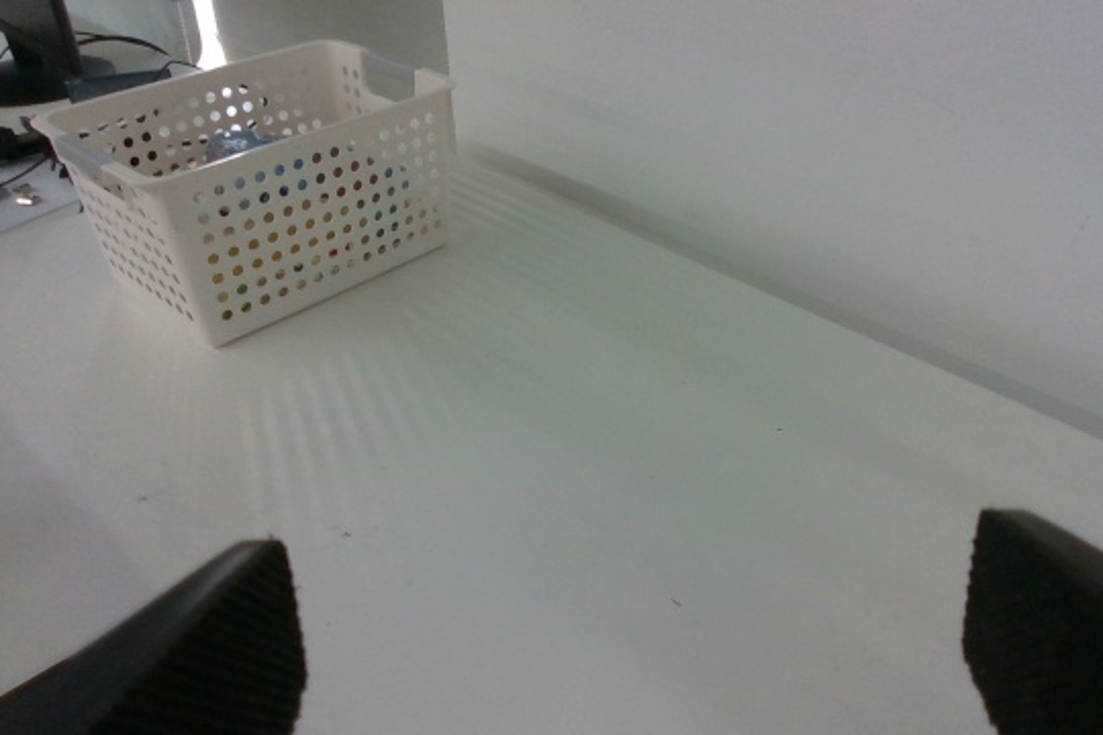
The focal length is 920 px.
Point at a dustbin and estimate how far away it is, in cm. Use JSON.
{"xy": [297, 225], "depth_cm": 71.1}
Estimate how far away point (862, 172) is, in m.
0.712
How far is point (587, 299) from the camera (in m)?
0.742
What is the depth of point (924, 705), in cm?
44.8
